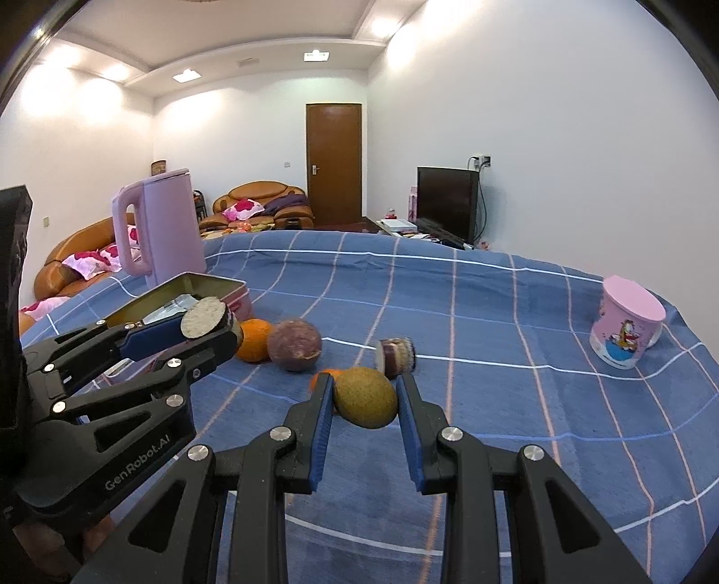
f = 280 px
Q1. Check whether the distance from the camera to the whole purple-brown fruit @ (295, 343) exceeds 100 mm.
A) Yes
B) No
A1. A) Yes

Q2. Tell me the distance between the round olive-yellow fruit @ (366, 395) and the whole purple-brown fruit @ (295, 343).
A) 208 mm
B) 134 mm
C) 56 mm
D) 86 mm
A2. B) 134 mm

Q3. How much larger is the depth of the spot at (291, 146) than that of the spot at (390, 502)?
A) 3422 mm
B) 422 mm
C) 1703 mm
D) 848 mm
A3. A) 3422 mm

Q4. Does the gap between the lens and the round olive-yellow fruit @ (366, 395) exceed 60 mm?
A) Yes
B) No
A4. A) Yes

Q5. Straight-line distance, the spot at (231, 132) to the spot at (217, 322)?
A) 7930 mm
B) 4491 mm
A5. B) 4491 mm

